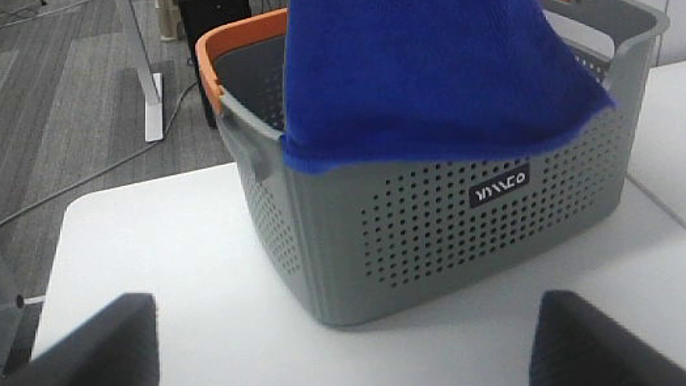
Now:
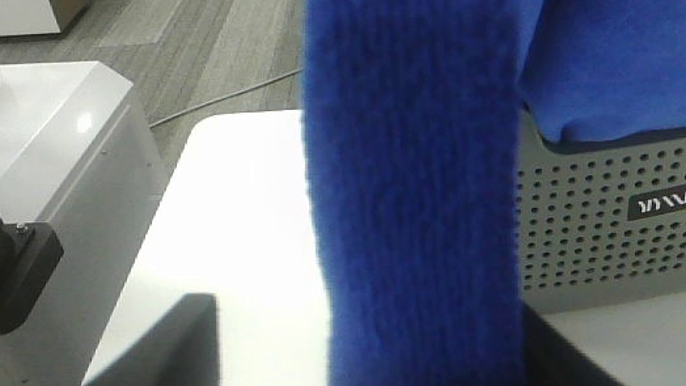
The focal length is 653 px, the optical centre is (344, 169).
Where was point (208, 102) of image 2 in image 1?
[44, 199]
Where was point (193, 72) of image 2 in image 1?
[22, 170]
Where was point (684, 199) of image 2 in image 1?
[507, 184]
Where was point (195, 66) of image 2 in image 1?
[23, 163]
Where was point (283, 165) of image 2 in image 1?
[165, 227]
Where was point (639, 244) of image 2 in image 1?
[482, 227]
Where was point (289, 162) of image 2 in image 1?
[171, 223]
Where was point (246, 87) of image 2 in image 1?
[84, 177]
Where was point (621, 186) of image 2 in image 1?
[461, 181]
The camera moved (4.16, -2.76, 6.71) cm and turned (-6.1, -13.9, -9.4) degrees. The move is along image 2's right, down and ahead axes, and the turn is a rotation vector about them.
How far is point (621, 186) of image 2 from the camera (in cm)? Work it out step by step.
In image 1: (461, 181)
Lens distortion: small
Without the rotation = (461, 181) rotated by (6.1, 13.9, 9.4) degrees = (637, 144)
Parallax in y = 144 - 186 = -42 px
Pixels from centre = 144 - 169 = -25 px
Depth = (focal length * move down - pixels from centre * move ahead) / parallax = (653 * (-2.76) - (-25) * 6.71) / (-42) = (-1802.28 - (-167.75)) / (-42) = -1634.53 / (-42) = 38.9 cm
